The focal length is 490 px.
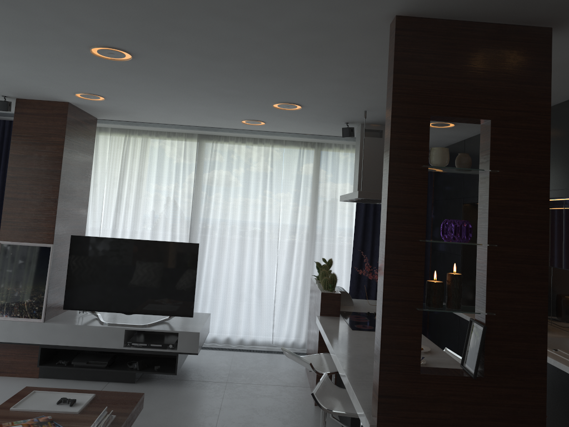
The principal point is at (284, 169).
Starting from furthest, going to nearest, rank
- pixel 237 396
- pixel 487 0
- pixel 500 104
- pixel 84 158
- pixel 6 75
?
1. pixel 84 158
2. pixel 237 396
3. pixel 6 75
4. pixel 500 104
5. pixel 487 0

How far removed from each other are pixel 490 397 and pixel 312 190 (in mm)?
4174

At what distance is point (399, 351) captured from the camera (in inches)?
82.6

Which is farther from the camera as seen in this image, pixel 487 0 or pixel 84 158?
pixel 84 158

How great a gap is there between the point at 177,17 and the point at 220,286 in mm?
4211

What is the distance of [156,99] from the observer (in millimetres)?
4306

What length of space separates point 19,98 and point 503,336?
4513 millimetres

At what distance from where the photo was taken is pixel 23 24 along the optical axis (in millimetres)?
2686

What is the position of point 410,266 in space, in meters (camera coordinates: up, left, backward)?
(-0.42, -0.55, -2.13)

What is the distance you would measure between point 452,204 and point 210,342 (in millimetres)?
3283

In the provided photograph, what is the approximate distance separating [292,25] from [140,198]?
13.9ft

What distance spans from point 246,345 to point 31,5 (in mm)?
4663

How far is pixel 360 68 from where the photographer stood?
3.06m

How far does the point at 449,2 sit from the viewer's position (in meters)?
2.08

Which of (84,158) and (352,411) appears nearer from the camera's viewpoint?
(352,411)

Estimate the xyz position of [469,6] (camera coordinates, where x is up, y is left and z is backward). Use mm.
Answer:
(699, -794, -2103)

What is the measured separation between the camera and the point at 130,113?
198 inches

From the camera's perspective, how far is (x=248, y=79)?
3470 millimetres

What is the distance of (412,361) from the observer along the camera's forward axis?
2.09m

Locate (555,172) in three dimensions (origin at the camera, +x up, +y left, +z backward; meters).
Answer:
(-0.02, -1.95, -3.52)

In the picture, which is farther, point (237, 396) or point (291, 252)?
point (291, 252)

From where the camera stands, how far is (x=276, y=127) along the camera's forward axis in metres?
5.30

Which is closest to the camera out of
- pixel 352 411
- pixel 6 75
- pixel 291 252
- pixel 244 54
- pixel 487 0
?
pixel 487 0
